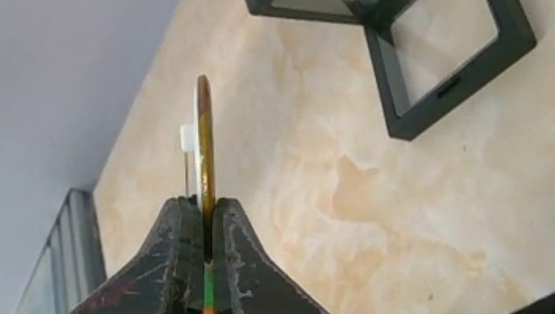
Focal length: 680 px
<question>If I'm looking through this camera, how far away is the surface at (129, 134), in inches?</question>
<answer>The depth is 23.9 inches.</answer>
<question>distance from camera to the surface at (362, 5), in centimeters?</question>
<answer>Estimated at 31.0 centimeters.</answer>
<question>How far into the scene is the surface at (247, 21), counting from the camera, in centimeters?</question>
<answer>Around 45.3 centimeters.</answer>
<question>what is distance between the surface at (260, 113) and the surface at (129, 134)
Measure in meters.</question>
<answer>My estimate is 0.233 meters.</answer>
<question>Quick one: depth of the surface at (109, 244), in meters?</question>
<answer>0.579 meters or so.</answer>
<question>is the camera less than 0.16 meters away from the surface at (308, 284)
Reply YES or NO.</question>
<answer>NO.</answer>
